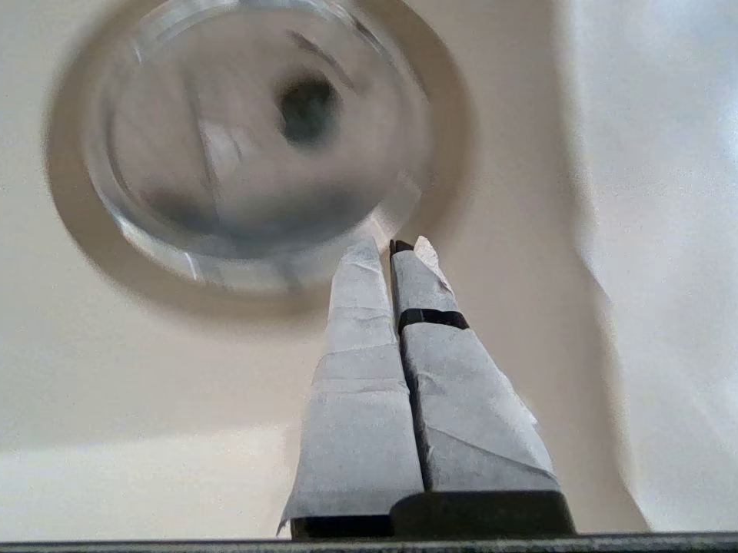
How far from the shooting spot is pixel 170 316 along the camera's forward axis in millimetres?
324

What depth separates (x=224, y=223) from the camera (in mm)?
343

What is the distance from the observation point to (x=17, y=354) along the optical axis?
12.18 inches

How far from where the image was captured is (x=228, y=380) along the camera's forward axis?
0.317m

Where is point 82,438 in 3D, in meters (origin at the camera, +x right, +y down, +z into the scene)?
(-0.179, 0.101, 0.300)

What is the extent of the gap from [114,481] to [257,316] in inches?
5.21

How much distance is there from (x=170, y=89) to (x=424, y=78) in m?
0.193

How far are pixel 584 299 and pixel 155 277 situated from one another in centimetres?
29.4

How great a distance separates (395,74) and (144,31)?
0.642ft

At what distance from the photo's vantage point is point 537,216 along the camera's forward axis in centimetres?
36.2

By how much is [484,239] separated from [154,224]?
231mm

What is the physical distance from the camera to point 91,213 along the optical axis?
0.336 meters

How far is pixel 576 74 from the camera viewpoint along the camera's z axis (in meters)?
0.394

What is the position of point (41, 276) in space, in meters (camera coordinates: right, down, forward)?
(-0.221, 0.000, 0.324)

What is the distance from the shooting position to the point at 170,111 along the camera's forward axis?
359 mm

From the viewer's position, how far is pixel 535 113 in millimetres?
385

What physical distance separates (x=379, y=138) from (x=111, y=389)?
0.252 meters

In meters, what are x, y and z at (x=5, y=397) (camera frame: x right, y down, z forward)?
(-0.231, 0.077, 0.302)
